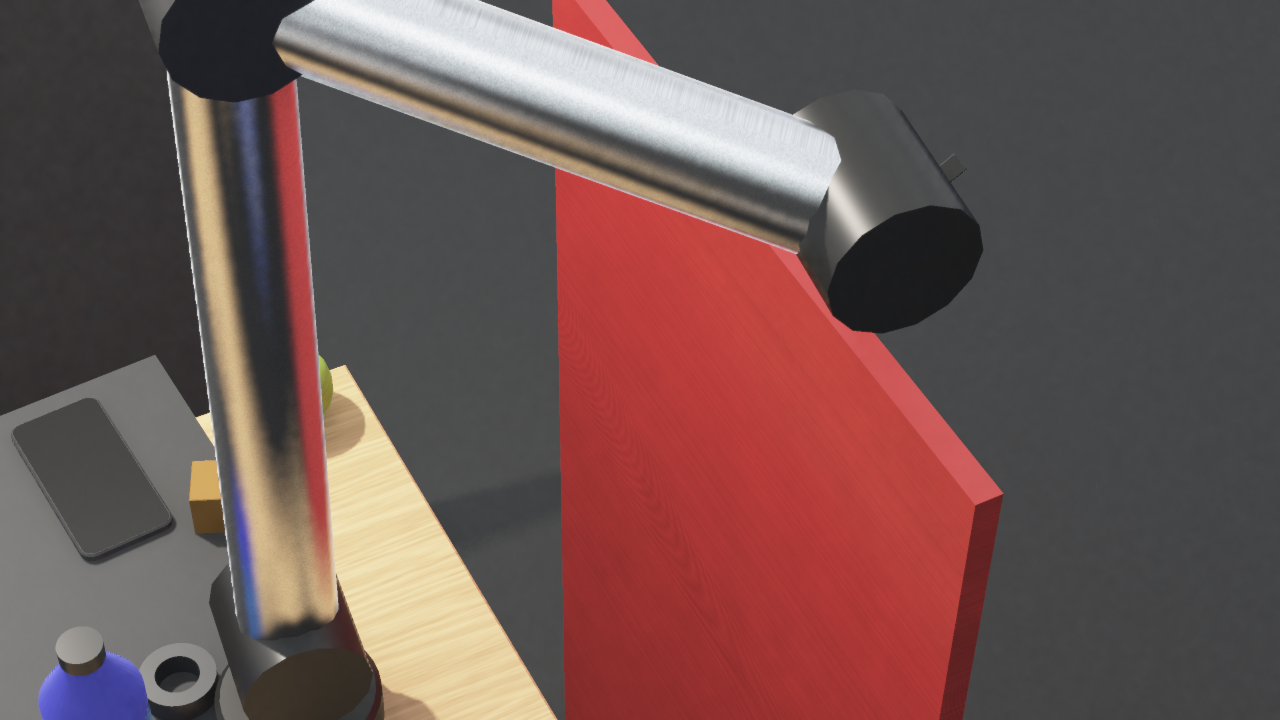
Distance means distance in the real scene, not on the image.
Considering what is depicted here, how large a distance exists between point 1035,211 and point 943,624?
154.2 cm

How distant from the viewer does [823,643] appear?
1795 millimetres

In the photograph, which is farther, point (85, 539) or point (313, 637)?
point (85, 539)

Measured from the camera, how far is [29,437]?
193.3cm

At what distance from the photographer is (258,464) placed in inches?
59.64

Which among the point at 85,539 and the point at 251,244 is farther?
the point at 85,539

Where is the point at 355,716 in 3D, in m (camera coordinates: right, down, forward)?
(-0.197, 0.247, 1.723)

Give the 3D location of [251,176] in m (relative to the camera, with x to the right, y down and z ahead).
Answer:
(-0.210, -0.099, 1.348)

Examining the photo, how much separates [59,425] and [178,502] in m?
0.123

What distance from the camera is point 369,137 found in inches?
123.74

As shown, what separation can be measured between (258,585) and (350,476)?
0.324 meters

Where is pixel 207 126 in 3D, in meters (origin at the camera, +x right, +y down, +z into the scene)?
(-0.230, -0.124, 1.324)

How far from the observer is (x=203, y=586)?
1.844 meters

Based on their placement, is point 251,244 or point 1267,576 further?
point 1267,576

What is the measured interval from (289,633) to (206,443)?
0.344 metres

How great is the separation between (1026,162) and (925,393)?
16.81 inches

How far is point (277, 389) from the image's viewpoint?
147.1 cm

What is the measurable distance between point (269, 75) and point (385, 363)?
1.597 meters

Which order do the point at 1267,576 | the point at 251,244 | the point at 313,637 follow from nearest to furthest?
the point at 251,244
the point at 313,637
the point at 1267,576

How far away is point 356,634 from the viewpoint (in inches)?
65.94

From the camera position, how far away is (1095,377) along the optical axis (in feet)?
9.419

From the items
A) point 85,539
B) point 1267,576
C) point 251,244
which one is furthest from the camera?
point 1267,576

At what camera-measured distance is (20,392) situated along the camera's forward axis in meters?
2.337
